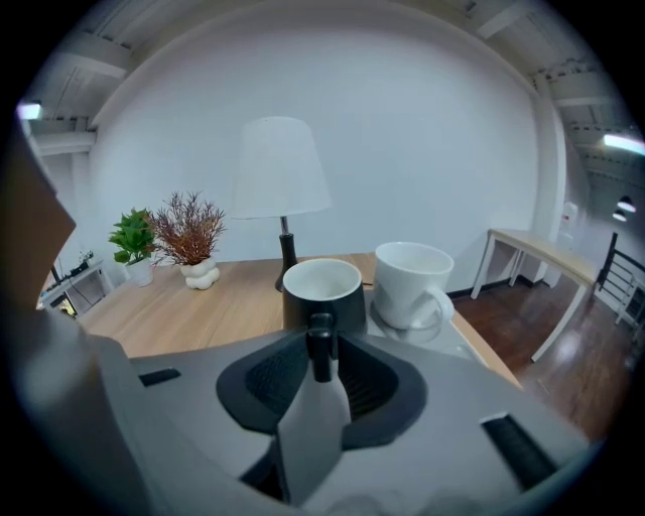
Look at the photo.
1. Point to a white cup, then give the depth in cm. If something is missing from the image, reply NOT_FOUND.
412,283, 11.9 cm
